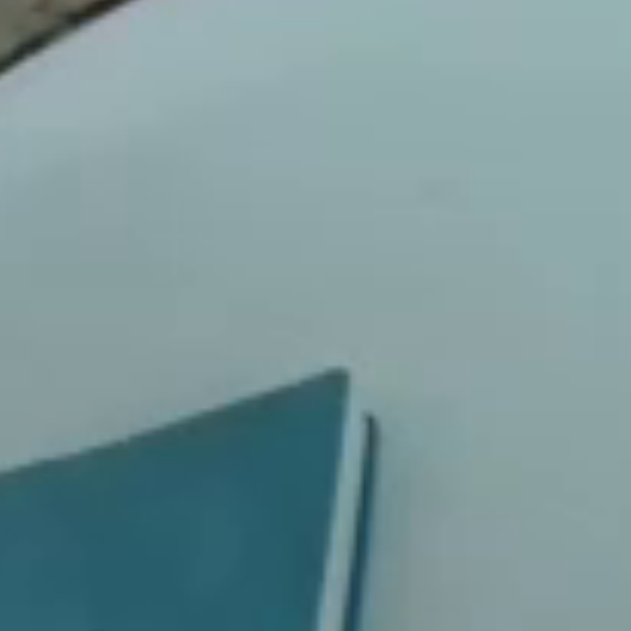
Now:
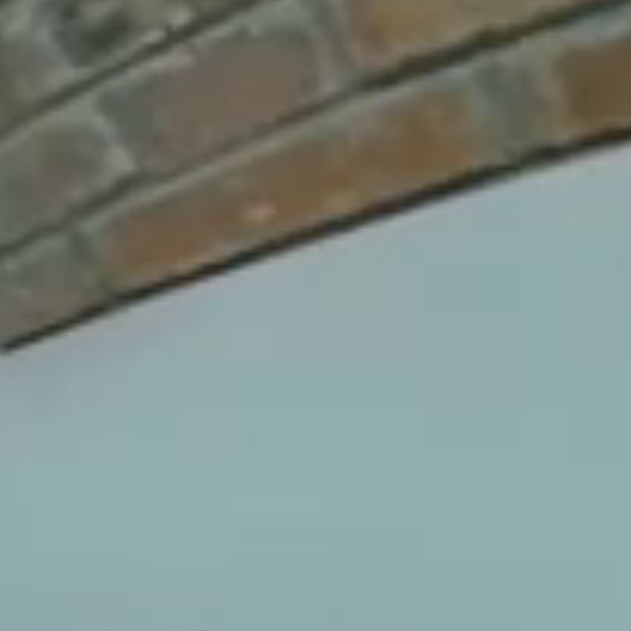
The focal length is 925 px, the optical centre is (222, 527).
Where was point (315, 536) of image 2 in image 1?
[399, 266]
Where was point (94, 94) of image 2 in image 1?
out of view
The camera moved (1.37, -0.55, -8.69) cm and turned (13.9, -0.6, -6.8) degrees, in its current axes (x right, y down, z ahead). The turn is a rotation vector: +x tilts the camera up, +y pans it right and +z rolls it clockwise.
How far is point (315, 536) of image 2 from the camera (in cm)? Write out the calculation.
Match in image 1: (399, 266)
Lens distortion: too large to triangulate
Depth by eye ≈ 27.9 cm
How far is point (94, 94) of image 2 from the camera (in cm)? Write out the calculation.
Match in image 1: out of view, so can't triangulate
Depth by eye ≈ 44.9 cm
